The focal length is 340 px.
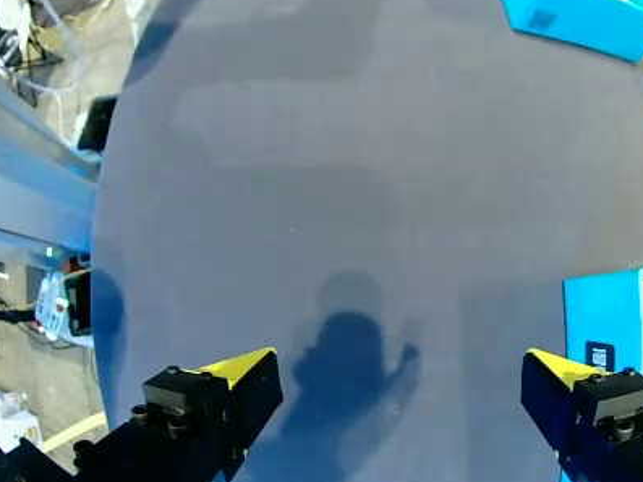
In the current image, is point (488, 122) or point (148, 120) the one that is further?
point (148, 120)

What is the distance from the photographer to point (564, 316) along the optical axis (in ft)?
1.128

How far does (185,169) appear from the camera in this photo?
1.380 ft

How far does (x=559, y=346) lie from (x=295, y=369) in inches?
12.91

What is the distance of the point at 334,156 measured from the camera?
40.3 cm

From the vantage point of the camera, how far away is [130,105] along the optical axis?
45.0cm

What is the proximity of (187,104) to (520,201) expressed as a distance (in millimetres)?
474

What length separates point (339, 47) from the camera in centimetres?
42.8

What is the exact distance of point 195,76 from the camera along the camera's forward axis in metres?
0.444

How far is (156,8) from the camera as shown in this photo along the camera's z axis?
487 millimetres

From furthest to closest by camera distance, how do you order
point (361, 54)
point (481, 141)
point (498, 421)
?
point (361, 54), point (481, 141), point (498, 421)

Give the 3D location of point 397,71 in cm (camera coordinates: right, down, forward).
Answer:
(9.4, -23.0, 41.4)

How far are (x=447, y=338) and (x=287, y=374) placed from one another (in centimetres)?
18.8

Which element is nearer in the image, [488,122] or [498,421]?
[498,421]

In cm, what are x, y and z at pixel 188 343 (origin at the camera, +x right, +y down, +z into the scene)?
(-16.8, 12.4, 38.6)

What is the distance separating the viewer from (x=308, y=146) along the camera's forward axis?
408mm

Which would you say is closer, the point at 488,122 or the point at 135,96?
the point at 488,122

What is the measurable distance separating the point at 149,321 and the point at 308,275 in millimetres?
221

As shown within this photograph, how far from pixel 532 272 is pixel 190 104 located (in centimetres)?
51.1

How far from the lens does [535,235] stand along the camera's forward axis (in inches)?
14.31

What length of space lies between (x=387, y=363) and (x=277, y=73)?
39.7 cm

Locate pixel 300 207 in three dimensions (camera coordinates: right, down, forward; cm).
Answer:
(-2.5, -3.8, 39.7)

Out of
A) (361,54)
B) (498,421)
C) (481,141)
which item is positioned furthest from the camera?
(361,54)
